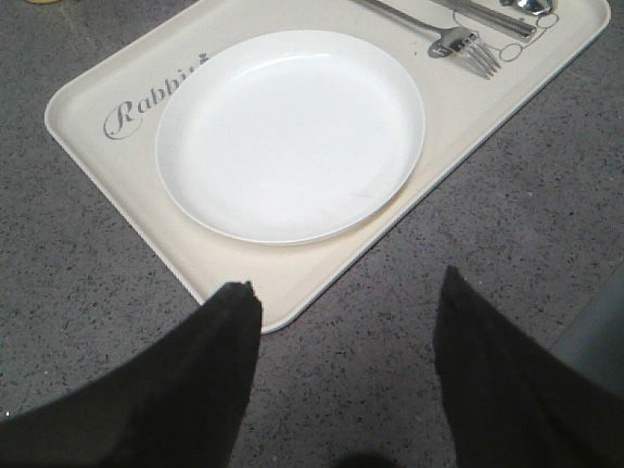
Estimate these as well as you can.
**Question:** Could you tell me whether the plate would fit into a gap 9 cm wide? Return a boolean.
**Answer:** false

